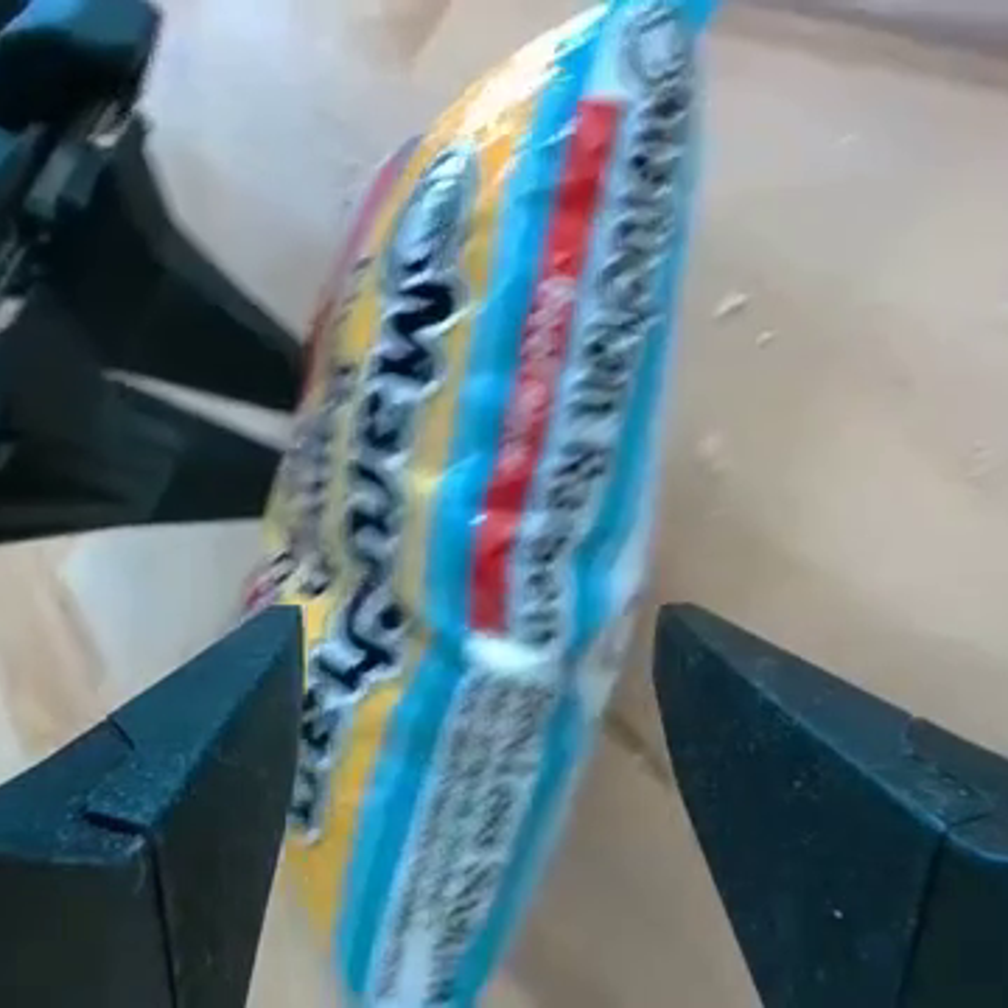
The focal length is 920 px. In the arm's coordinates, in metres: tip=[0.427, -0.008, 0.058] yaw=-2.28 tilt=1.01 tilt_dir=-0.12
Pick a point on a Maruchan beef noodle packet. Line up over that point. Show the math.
Maruchan beef noodle packet: pixel (527, 214)
Spot straight below the gripper: (515, 663)
Gap right in the image ≈ 0.017 m
Gap up in the image ≈ 0.048 m
Image right, in the arm's axes = (cos(yaw), sin(yaw)) = (cos(-2.28), sin(-2.28)) = (-0.651, -0.759)
Image up, in the arm's axes = (-sin(yaw), cos(yaw)) = (0.759, -0.651)
Move = gap right × image right + gap up × image up = 0.017 × (-0.651, -0.759) + 0.048 × (0.759, -0.651) = (0.025, -0.044) m
Target = tip + move = (0.427, -0.008) + (0.025, -0.044) = (0.452, -0.052) m
Distance to move = √(0.025² + (-0.044)²) = 0.051 m
Lined up before the move (within 0.02 m)? 0.051 ≥ 0.02, so no
